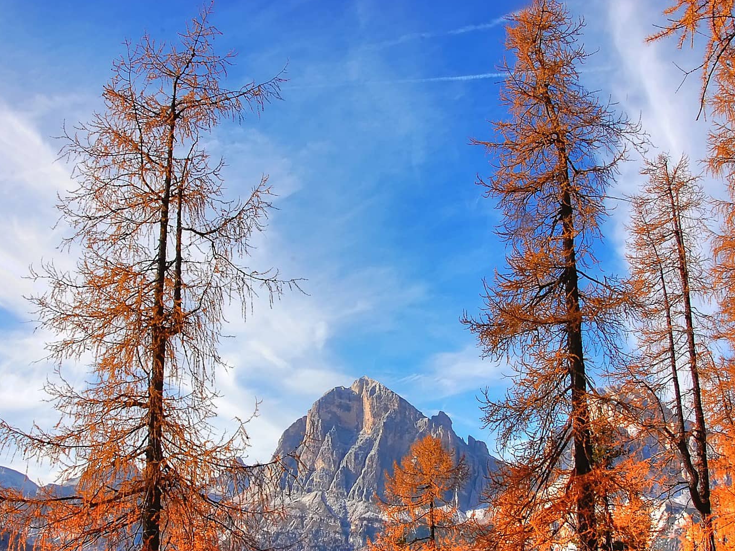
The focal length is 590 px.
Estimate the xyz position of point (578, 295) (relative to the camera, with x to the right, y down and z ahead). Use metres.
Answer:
(3.33, 0.32, 9.49)

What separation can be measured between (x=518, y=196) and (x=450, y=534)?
1443 centimetres

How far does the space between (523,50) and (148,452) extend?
8802 millimetres

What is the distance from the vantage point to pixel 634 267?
1514 centimetres

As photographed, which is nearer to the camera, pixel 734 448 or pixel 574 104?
pixel 574 104

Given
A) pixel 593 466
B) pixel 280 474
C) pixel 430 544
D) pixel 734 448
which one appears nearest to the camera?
pixel 280 474

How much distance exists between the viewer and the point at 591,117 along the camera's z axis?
9753mm

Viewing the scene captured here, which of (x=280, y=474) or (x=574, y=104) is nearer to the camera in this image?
(x=280, y=474)

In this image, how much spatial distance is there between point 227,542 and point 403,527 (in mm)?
15102

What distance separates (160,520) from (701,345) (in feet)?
41.8

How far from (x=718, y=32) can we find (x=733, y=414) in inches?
482

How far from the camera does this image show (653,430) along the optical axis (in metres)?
9.19

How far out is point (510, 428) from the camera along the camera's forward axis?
9.03 m

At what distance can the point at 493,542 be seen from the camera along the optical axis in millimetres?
8620

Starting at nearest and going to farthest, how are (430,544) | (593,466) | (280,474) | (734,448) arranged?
(280,474) → (593,466) → (734,448) → (430,544)

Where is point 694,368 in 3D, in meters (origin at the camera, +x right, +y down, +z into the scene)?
(7.56, 2.16, 14.07)

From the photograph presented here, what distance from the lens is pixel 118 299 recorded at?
7.18 metres

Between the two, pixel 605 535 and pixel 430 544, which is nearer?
pixel 605 535

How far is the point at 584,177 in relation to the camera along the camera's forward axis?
32.2 ft

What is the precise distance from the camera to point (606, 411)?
9.03m

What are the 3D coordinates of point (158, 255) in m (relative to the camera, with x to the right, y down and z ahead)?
(-2.82, -0.27, 7.73)

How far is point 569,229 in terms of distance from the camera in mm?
9615

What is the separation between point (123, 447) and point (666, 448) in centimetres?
1104
